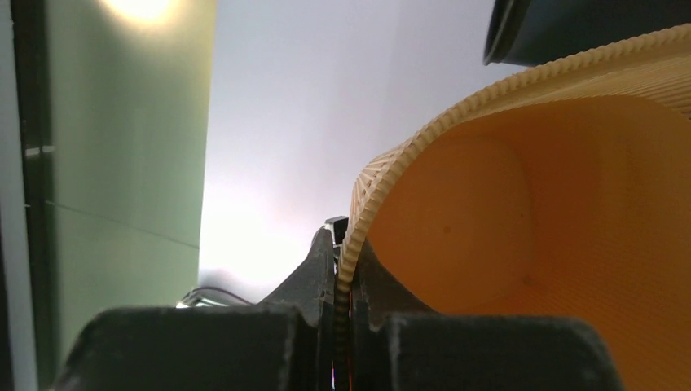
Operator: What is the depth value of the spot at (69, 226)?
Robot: approximately 59.5 in
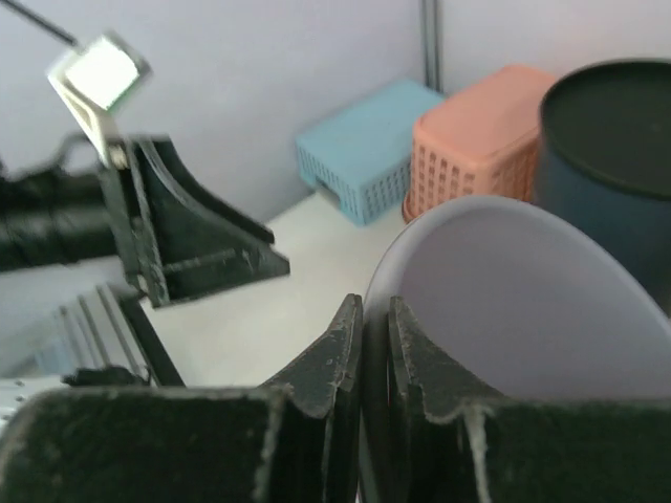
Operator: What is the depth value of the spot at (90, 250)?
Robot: approximately 11.9 in
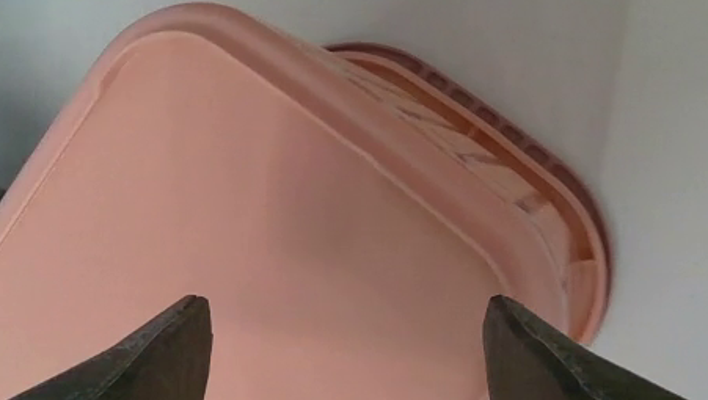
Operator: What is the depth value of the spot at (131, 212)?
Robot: approximately 7.3 in
